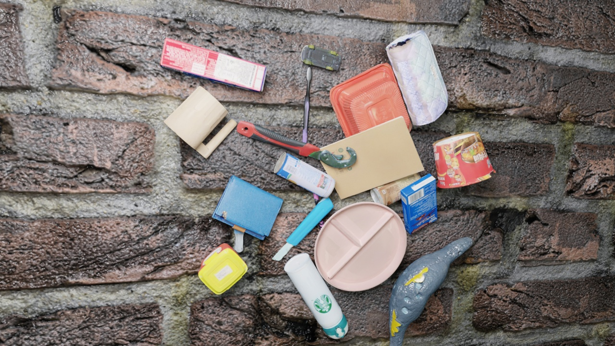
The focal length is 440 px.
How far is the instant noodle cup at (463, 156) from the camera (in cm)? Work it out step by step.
Opposite edges: (437, 185), (494, 170)
Real size parallel to the image plane ≈ 14.3 cm
Apparent size = sqrt((494 - 437)^2 + (185 - 170)^2) = 59 px
Depth = focal length * real size / apparent size = 440 * 14.3 / 59 = 106.6 cm
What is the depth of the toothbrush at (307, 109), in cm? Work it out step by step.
Opposite edges: (309, 66), (304, 142)
Real size parallel to the image plane ≈ 17.2 cm
Apparent size = sqrt((309 - 304)^2 + (142 - 66)^2) = 76 px
Depth = focal length * real size / apparent size = 440 * 17.2 / 76 = 99.6 cm
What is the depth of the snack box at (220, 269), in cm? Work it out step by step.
Opposite edges: (205, 285), (238, 254)
Real size parallel to the image plane ≈ 9.9 cm
Apparent size = sqrt((238 - 205)^2 + (285 - 254)^2) = 45 px
Depth = focal length * real size / apparent size = 440 * 9.9 / 45 = 96.8 cm
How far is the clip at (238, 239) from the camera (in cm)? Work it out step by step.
Opposite edges: (238, 230), (238, 253)
Real size parallel to the image plane ≈ 5.1 cm
Apparent size = 253 - 230 = 23 px
Depth = focal length * real size / apparent size = 440 * 5.1 / 23 = 97.6 cm
